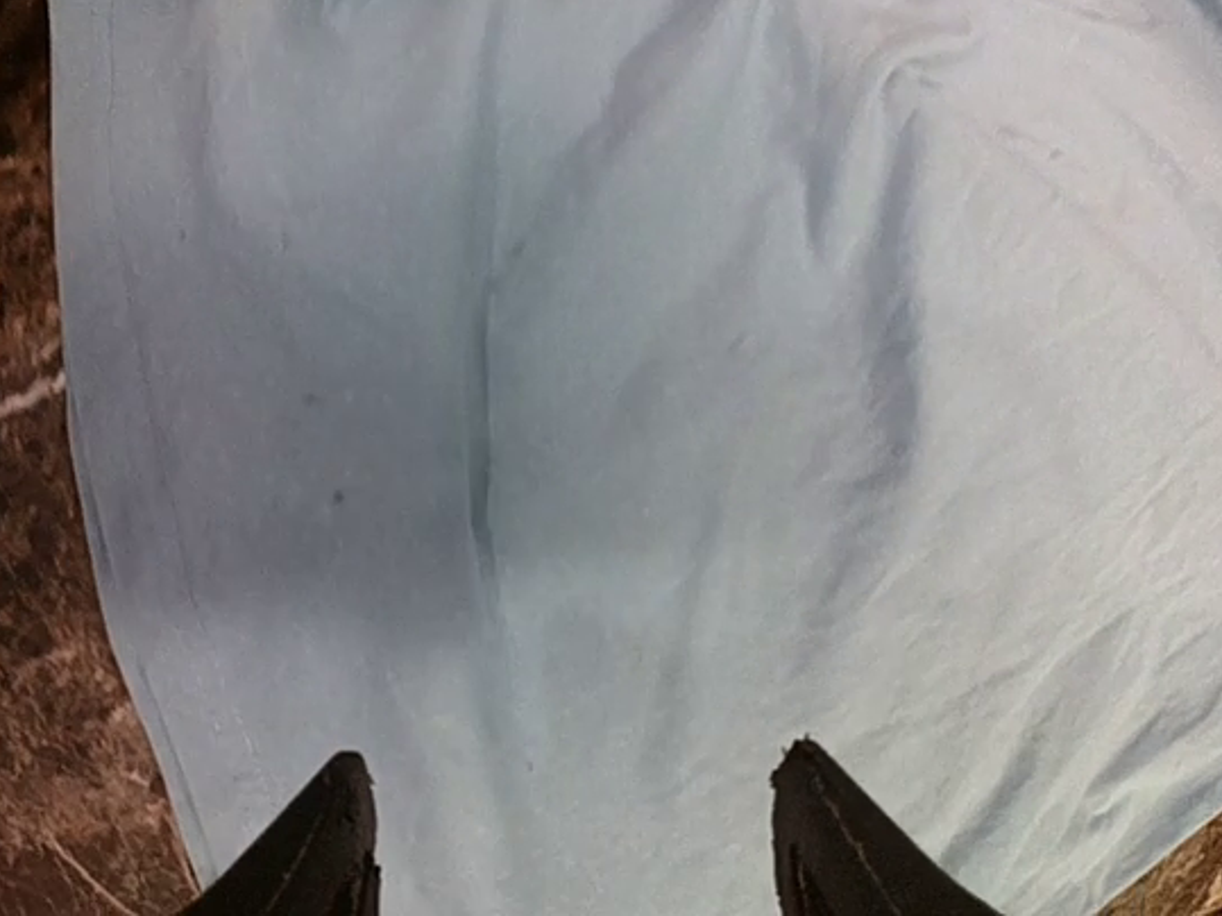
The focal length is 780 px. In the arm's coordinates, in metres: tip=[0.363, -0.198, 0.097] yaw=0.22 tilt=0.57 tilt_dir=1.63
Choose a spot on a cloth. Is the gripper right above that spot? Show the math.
Cloth: at (685, 293)
Where the gripper would land: (541, 661)
Offset right in the picture ~ 0.034 m
Offset up in the picture ~ 0.084 m
Picture right, in the arm's axes = (cos(yaw), sin(yaw)) = (cos(0.22), sin(0.22)) = (0.976, 0.218)
Picture up, in the arm's axes = (-sin(yaw), cos(yaw)) = (-0.218, 0.976)
Move = offset right * picture right + offset up * picture up = 0.034 * (0.976, 0.218) + 0.084 * (-0.218, 0.976) = (0.015, 0.089) m
Target = tip + move = (0.363, -0.198) + (0.015, 0.089) = (0.378, -0.109) m
Distance to move = sqrt(0.015**2 + 0.089**2) = 0.090 m
Lined up (within 0.02 m)? 0.090 >= 0.02, so no
